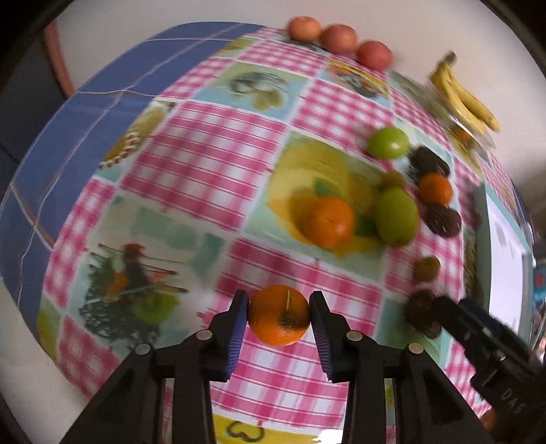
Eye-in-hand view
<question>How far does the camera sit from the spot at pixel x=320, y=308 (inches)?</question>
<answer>about 3.7 in</answer>
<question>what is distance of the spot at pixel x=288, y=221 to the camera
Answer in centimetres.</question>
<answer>about 15.5 cm</answer>
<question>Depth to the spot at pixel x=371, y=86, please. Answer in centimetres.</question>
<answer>about 24.0 cm</answer>
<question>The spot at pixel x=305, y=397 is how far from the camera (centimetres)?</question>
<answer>about 11.6 cm</answer>
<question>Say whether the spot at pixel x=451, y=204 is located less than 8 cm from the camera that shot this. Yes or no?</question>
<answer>no</answer>
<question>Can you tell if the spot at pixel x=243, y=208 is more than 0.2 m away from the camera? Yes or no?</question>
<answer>no</answer>
